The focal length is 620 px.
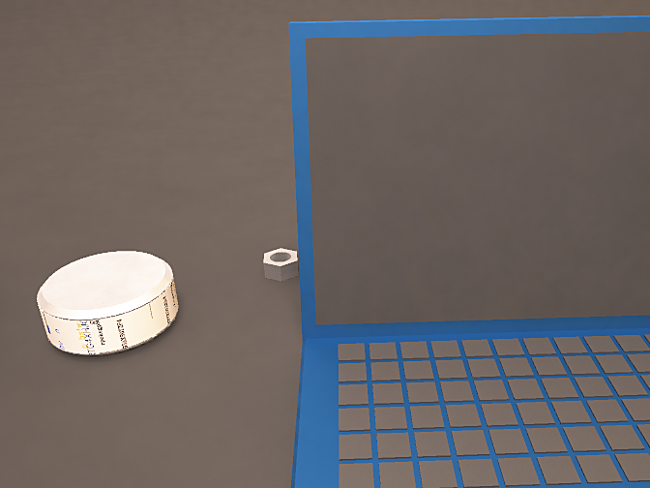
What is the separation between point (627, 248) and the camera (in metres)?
0.368

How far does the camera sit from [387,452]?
0.979ft

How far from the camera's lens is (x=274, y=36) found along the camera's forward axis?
154.0cm

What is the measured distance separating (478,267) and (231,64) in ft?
3.210

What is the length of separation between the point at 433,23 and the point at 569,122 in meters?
0.098

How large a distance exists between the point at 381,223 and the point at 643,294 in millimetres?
171

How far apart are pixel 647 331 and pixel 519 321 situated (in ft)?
0.264

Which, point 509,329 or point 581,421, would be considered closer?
point 581,421

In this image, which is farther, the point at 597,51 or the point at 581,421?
the point at 597,51

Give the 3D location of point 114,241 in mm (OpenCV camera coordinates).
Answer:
(-182, -2, 546)

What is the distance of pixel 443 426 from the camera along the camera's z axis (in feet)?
1.023

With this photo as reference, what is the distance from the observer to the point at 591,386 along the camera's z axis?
333 mm

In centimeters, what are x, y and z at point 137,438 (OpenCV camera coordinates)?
(-9.9, 10.3, 33.4)

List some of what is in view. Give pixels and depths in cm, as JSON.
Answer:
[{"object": "nut", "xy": [280, 264], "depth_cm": 46.9}, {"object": "laptop", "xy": [545, 252], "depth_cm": 37.0}, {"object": "can", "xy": [108, 303], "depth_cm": 38.9}]

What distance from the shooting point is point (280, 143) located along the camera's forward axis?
775mm

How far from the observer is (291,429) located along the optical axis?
1.095ft

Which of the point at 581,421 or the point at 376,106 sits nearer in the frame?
the point at 581,421

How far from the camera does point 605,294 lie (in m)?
0.375
